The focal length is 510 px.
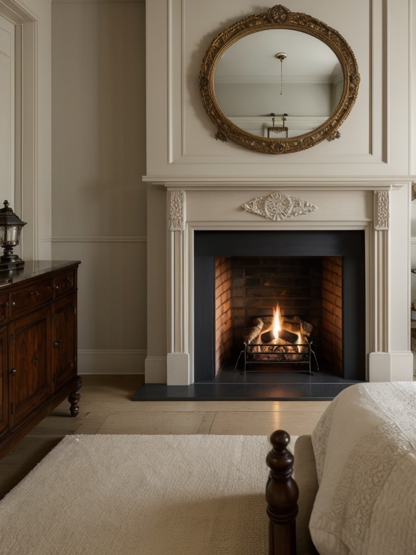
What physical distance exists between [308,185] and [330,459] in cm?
237

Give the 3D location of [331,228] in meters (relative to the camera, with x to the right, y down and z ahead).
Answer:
(0.87, -0.35, 3.61)

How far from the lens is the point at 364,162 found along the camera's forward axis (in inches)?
139

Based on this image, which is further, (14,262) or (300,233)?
(300,233)

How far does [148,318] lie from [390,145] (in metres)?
2.10

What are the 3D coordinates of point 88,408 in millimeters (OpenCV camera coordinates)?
(-761, 837, 3238)

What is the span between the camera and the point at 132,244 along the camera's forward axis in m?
3.93

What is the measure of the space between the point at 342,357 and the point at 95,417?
1815 mm

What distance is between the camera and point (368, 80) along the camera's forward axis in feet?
11.6

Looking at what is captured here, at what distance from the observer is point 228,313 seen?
4203 millimetres

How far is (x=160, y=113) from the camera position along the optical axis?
11.7 feet

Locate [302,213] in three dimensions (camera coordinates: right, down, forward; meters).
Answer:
(0.67, -0.45, 3.58)

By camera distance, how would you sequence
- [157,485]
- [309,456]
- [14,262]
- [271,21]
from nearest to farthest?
[309,456] < [157,485] < [14,262] < [271,21]

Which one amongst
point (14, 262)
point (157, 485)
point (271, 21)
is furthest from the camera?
point (271, 21)

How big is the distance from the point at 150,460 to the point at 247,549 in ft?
2.64

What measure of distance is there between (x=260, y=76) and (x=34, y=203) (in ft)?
5.96

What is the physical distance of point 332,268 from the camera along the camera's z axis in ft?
12.9

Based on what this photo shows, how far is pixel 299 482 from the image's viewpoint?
1.66 m

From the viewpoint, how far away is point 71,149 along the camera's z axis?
3.90m

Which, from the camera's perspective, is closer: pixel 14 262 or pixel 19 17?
pixel 14 262

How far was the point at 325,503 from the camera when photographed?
1262 mm

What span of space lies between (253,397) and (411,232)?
184 cm
